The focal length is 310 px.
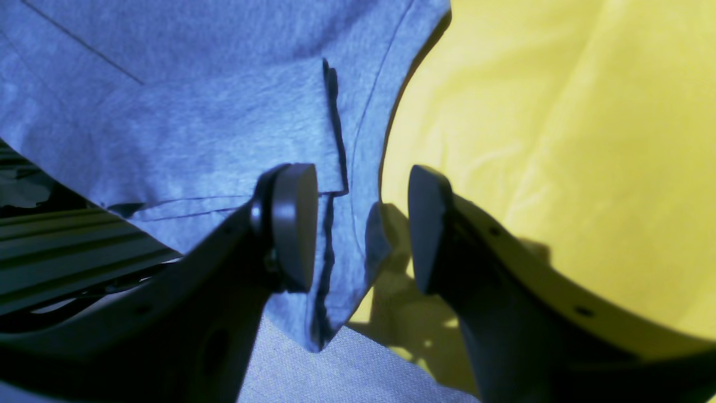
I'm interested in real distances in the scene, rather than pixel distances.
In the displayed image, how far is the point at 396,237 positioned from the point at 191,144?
6.32 inches

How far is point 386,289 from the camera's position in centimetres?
20.3

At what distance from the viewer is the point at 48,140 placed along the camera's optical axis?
244 mm

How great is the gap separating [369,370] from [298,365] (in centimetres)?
5.2

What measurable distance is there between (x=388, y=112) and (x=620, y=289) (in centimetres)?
17.4

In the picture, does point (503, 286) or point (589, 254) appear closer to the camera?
point (503, 286)

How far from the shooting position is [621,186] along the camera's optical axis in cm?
17.3

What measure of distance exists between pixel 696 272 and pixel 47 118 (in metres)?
0.461

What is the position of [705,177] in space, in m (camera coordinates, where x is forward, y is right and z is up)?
(0.166, 0.192, 0.013)

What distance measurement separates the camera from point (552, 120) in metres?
0.176

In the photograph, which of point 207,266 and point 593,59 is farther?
point 593,59

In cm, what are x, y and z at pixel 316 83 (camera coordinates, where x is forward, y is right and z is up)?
(19.5, -2.7, 7.6)

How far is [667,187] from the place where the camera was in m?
0.170

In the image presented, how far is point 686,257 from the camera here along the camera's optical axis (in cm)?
17.2

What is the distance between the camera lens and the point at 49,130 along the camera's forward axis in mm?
242

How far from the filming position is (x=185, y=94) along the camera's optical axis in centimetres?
22.0

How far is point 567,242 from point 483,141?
7.8 cm

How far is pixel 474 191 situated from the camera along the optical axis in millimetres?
188

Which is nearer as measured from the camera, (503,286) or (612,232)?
(503,286)

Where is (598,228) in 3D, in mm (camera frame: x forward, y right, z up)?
(178, 140, -16)

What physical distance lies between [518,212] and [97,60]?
0.317m
